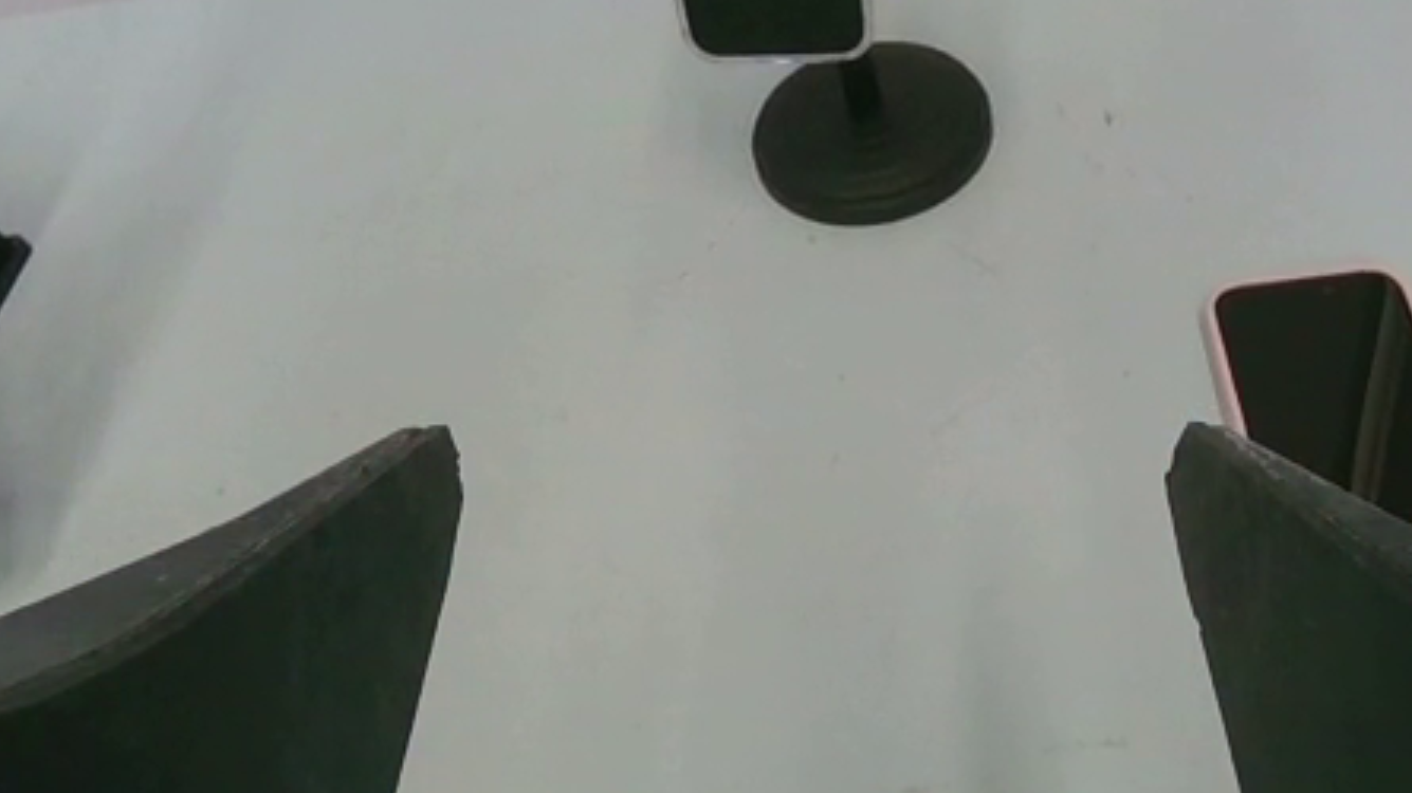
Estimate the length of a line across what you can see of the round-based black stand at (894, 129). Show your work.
Actual span: about 10.7 cm
Opposite edges: (758, 173), (985, 101)
Span in pixels = sqrt((985 - 758)^2 + (173 - 101)^2) = 238 px
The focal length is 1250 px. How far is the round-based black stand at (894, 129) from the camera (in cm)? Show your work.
Depth = focal length * actual span / span in pixels = 1250 * 10.7 / 238 = 56.2 cm
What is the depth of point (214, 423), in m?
0.55
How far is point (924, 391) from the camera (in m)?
0.48
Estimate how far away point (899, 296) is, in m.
0.51
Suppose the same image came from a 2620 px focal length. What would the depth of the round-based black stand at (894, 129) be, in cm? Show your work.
Depth = focal length * actual span / span in pixels = 2620 * 10.7 / 238 = 117.8 cm
